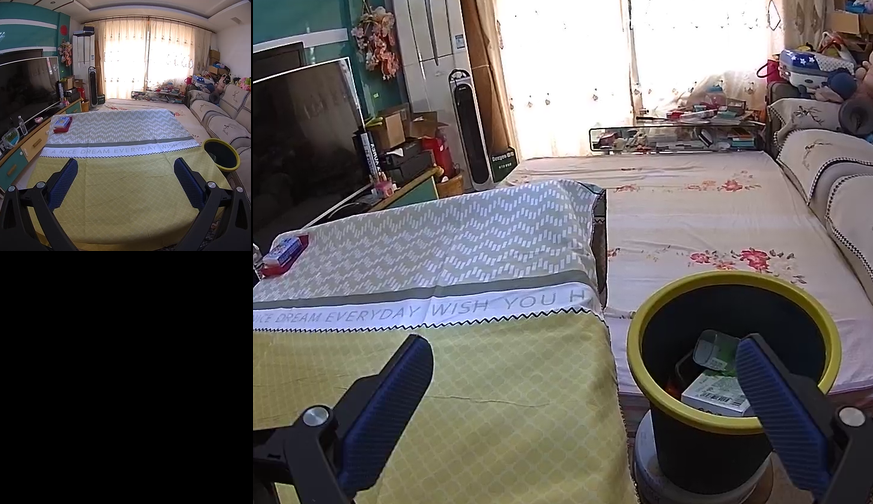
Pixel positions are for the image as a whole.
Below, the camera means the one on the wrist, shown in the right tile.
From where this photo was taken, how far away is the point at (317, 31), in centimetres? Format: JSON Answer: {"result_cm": 168.0}
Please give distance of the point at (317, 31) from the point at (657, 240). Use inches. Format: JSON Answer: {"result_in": 95.7}
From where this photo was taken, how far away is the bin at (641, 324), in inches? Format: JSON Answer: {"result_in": 15.2}
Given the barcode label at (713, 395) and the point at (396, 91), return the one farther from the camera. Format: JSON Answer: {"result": "point at (396, 91)"}
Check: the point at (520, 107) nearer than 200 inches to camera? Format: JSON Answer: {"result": true}
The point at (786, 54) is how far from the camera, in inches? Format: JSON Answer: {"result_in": 69.8}
